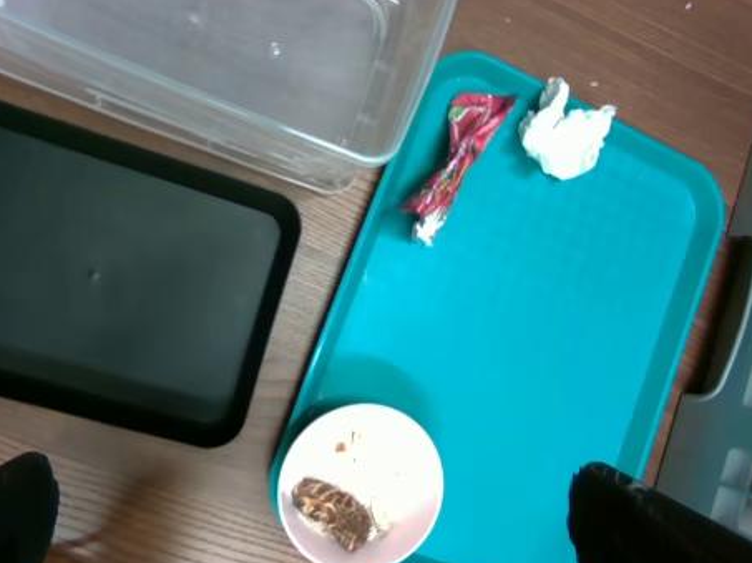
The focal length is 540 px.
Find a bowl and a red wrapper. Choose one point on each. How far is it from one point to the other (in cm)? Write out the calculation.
Bowl: at (364, 449), depth ≈ 41.2 cm
Red wrapper: at (477, 115), depth ≈ 42.4 cm
Offset across the image ≈ 27.4 cm
Depth offset = 42.4 − 41.2 = 1.2 cm
Distance = √(offset across the image² + depth offset²) = √(27.4² + 1.2²) = 27.4 cm
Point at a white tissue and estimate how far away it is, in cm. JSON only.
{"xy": [563, 140], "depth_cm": 42.9}
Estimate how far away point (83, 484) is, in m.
0.390
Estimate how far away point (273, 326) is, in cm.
41.5
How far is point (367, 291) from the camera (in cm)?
43.1
